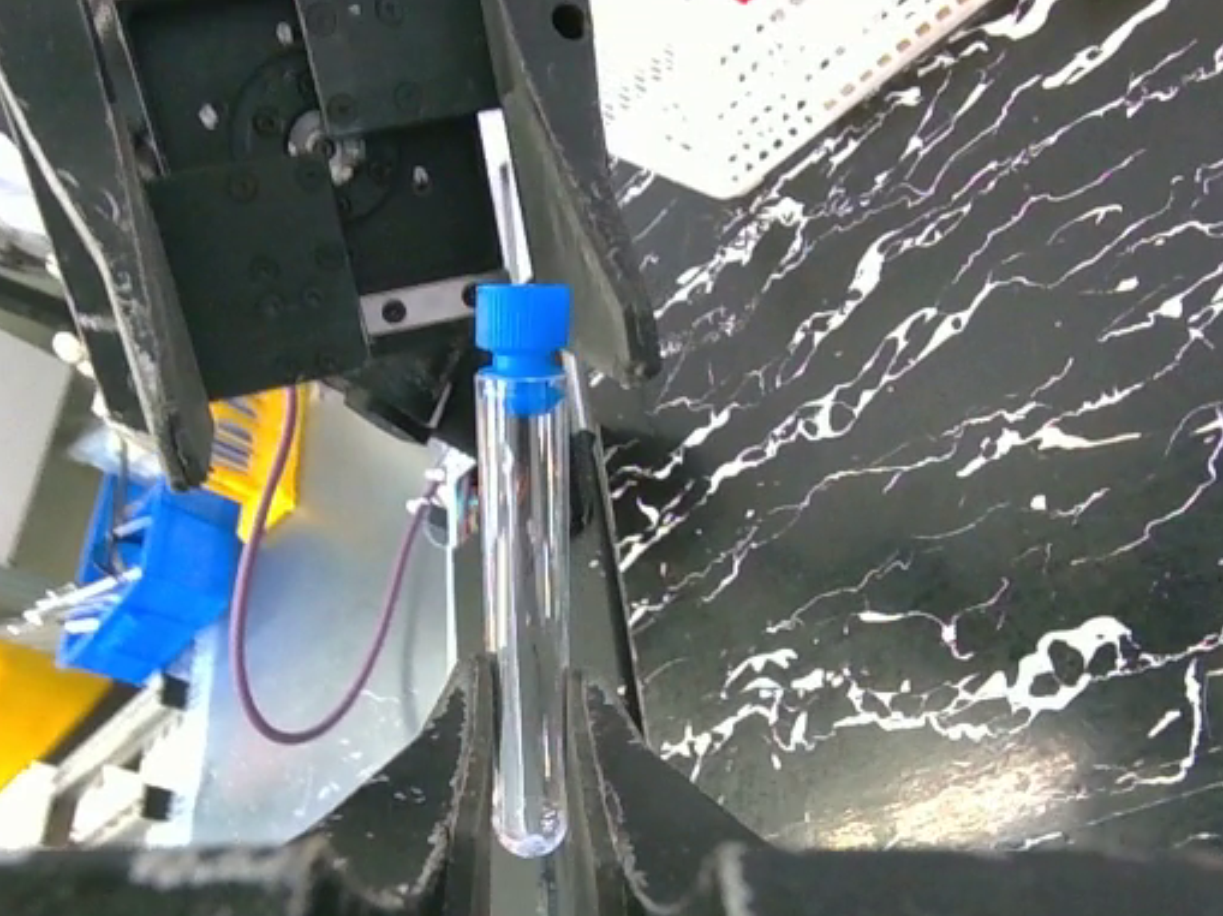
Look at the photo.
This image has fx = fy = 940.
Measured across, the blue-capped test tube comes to 0.012 m.
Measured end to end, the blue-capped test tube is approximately 0.081 m.
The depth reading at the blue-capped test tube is 0.122 m.
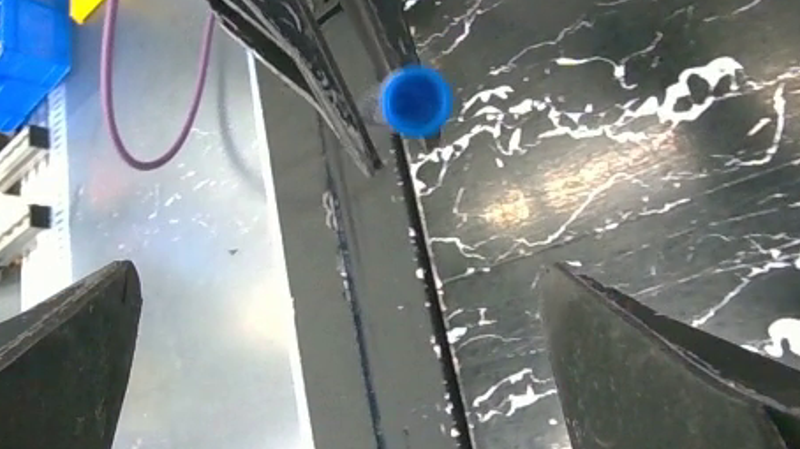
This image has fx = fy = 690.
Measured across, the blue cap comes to 0.014 m.
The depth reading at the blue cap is 0.136 m.
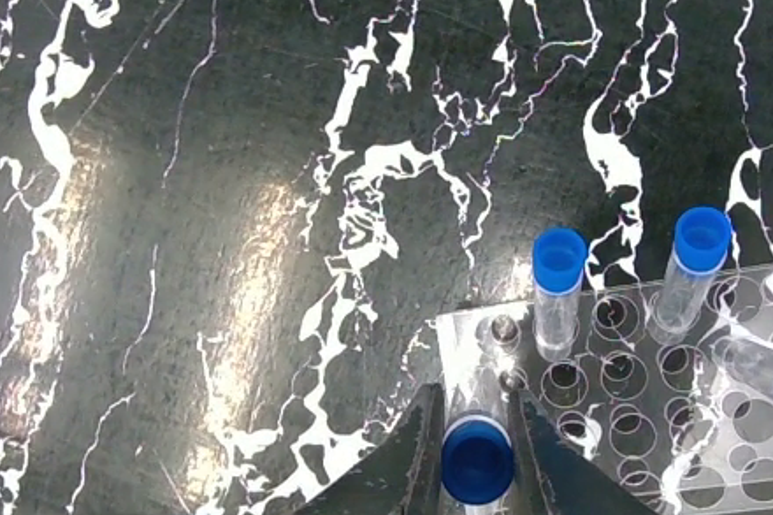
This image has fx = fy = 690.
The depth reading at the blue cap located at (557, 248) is 0.166 m.
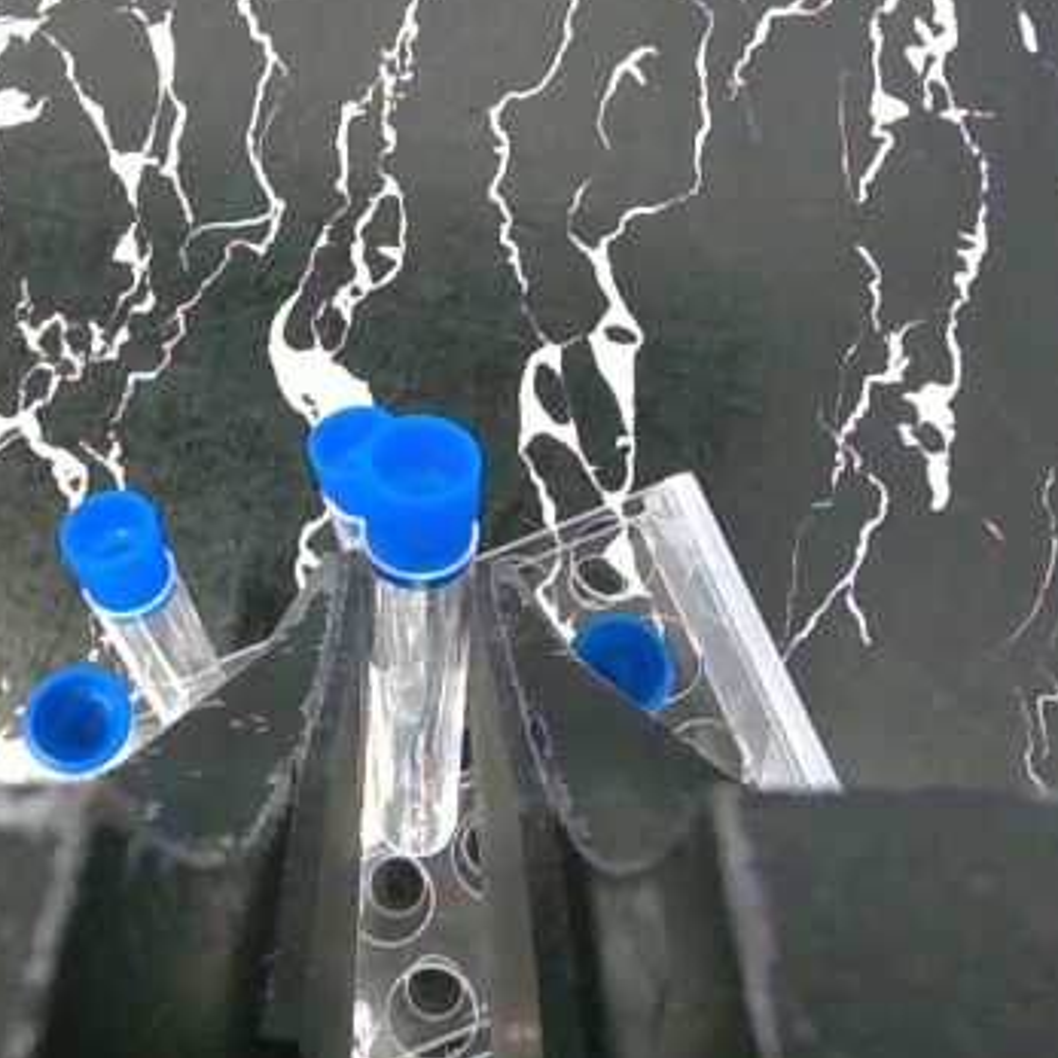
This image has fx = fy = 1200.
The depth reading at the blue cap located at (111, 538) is 0.159 m.
